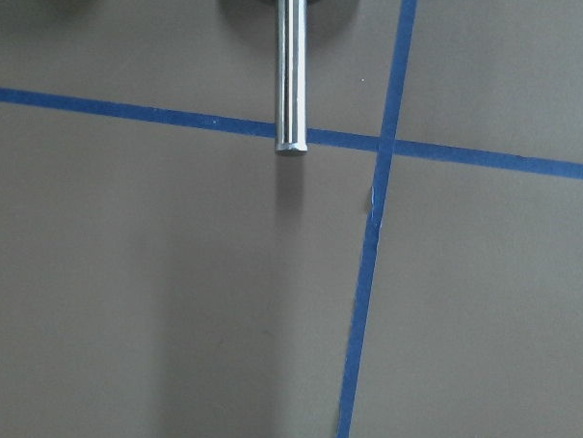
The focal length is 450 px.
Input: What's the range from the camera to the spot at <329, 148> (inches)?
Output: approximately 11.9 in
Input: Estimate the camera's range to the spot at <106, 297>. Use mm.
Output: approximately 319 mm
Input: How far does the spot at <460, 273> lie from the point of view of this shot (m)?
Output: approximately 0.300 m
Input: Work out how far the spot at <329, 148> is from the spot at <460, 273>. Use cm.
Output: approximately 12.2 cm
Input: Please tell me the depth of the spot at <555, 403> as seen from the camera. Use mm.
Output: approximately 299 mm
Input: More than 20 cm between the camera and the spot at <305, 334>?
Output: yes
